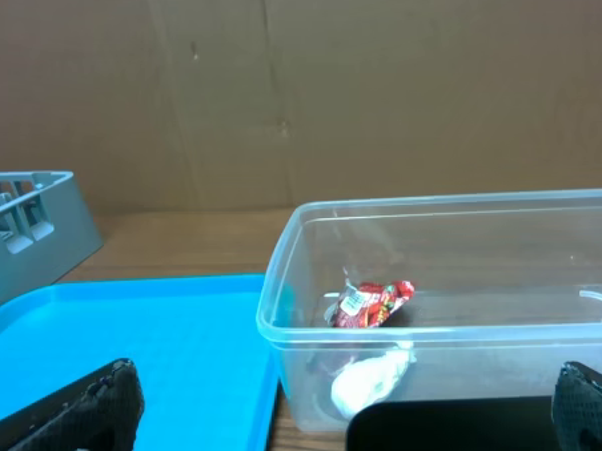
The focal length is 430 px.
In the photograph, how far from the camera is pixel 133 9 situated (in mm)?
561

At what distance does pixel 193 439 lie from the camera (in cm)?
30.3

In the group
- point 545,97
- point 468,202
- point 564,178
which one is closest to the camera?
point 468,202

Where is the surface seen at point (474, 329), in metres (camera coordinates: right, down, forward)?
(0.094, 0.056, 0.225)

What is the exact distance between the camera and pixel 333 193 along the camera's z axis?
24.82 inches

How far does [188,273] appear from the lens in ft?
1.683

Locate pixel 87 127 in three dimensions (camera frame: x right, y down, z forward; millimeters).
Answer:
(-305, -142, 653)

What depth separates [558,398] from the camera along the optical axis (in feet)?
0.287

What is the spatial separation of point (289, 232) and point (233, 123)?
0.306 meters

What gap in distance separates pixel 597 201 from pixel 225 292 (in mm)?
366

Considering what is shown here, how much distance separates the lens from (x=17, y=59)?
0.623 m

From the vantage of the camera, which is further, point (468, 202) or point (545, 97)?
point (545, 97)

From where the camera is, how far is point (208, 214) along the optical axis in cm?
66.3

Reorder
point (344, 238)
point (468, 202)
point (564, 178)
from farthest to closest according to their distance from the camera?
point (564, 178), point (344, 238), point (468, 202)

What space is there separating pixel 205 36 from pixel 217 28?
2.0cm

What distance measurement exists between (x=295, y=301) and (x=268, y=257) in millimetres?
190

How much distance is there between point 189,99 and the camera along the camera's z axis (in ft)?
1.979

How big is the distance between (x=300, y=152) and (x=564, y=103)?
0.349 m

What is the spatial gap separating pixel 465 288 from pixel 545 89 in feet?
0.949

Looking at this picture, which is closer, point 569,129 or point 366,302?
point 366,302

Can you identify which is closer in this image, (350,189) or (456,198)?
(456,198)

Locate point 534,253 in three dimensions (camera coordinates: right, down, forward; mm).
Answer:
(219, 26, 383)

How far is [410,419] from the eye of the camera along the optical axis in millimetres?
255
